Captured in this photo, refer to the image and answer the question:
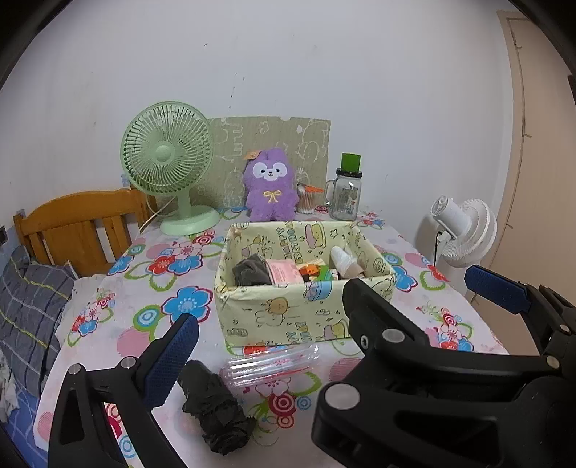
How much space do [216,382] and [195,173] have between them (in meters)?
0.417

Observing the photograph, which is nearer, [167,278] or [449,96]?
[167,278]

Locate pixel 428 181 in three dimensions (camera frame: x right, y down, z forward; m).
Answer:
(0.560, -0.222, 0.752)

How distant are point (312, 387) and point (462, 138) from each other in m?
1.055

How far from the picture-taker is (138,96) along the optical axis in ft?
1.577

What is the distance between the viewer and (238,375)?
19.0 cm

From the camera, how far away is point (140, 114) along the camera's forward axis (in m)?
0.341

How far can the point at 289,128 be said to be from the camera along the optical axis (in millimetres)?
619

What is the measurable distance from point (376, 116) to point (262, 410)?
79.6 centimetres

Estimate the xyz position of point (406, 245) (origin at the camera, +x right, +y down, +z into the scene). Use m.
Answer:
(0.296, 0.025, 0.501)

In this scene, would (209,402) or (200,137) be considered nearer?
(209,402)

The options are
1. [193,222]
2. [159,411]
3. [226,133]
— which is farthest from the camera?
[226,133]

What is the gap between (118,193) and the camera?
1.852ft

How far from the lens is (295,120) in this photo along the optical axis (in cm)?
61.1

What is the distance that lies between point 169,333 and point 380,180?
78.5 cm

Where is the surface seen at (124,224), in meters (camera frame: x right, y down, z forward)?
(-0.570, -0.047, 0.630)

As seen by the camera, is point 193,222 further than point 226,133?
No

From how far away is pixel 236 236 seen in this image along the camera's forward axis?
1.065 ft

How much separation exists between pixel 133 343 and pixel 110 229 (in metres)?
0.598

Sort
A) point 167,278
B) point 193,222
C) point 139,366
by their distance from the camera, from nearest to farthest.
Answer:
1. point 139,366
2. point 167,278
3. point 193,222

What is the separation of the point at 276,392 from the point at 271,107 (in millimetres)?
668

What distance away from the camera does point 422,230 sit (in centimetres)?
84.8

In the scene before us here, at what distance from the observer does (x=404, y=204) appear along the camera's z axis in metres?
0.783
